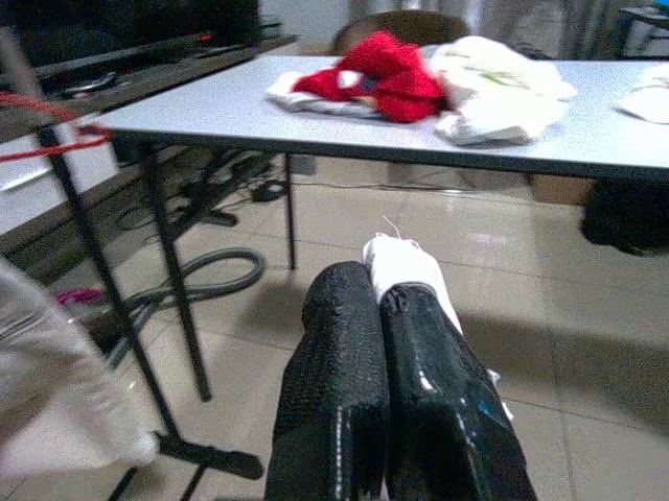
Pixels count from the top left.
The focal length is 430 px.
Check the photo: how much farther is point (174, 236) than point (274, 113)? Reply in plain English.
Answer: Estimated 0.139 m.
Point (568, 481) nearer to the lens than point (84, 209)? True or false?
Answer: false
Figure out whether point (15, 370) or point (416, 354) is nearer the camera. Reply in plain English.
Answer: Point (416, 354), I think.
